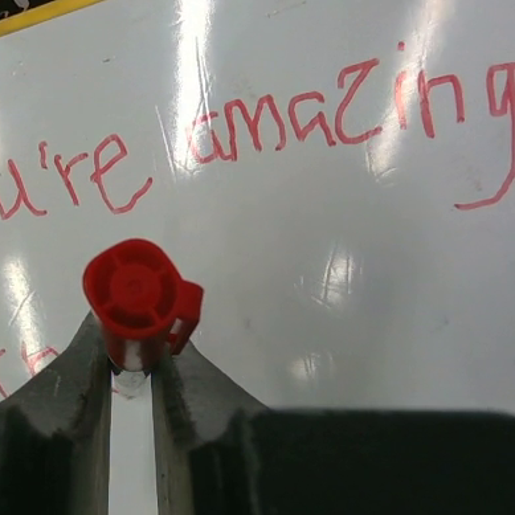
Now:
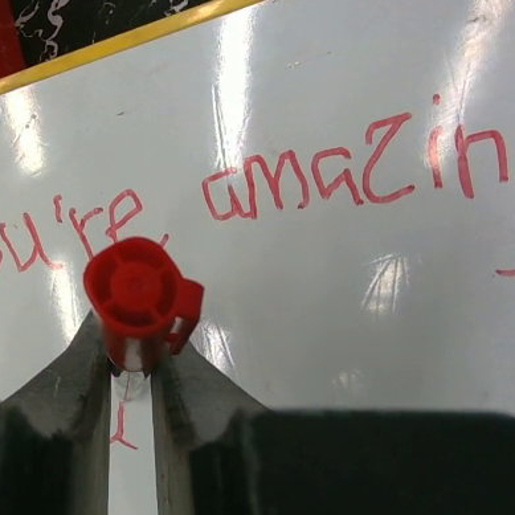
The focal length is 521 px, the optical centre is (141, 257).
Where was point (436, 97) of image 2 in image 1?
[400, 44]
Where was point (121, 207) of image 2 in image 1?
[106, 152]
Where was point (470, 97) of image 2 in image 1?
[431, 44]
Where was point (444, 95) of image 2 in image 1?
[408, 43]
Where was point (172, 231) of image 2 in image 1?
[156, 174]
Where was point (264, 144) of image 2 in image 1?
[243, 90]
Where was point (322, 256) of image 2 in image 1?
[298, 195]
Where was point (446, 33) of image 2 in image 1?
out of view
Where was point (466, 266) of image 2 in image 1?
[429, 202]
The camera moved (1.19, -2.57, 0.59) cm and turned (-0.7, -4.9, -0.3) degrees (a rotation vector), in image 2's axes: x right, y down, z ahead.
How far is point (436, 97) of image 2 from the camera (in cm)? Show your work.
In image 1: (400, 44)
Lens distortion: small
With the camera's turn undone = (400, 44) rotated by (0.7, 4.9, 0.3) degrees = (461, 28)
Parallax in y = 28 - 97 = -69 px
Pixels from centre = 28 - 257 = -229 px
Depth = (focal length · move down - pixels from centre · move ahead) / parallax = (521 · (-2.57) - (-229) · 0.59) / (-69) = (-1338.97 - (-135.11)) / (-69) = -1203.86 / (-69) = 17.4 cm
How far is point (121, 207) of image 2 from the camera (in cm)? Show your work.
In image 1: (106, 152)
Lens distortion: small
With the camera's turn undone = (106, 152) rotated by (0.7, 4.9, 0.3) degrees = (151, 146)
Parallax in y = 146 - 207 = -61 px
Pixels from centre = 146 - 257 = -111 px
Depth = (focal length · move down - pixels from centre · move ahead) / parallax = (521 · (-2.57) - (-111) · 0.59) / (-61) = (-1338.97 - (-65.49)) / (-61) = -1273.48 / (-61) = 20.9 cm
